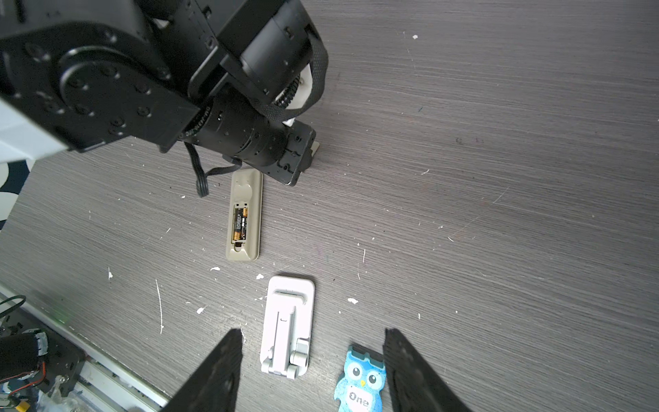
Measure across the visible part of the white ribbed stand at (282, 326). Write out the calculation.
Actual size ~ 6.6 cm
Endpoints: (263, 324), (311, 329)
Size in pixels = sqrt((311 - 263)**2 + (329 - 324)**2) = 48 px
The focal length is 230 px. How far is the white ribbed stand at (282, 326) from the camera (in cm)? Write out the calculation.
Depth = focal length * actual size / size in pixels = 230 * 6.6 / 48 = 31.6 cm
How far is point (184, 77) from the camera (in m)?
0.141
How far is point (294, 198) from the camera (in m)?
0.354
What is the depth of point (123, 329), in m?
0.373
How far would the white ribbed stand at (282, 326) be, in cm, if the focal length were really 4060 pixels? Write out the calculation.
Depth = focal length * actual size / size in pixels = 4060 * 6.6 / 48 = 558.2 cm
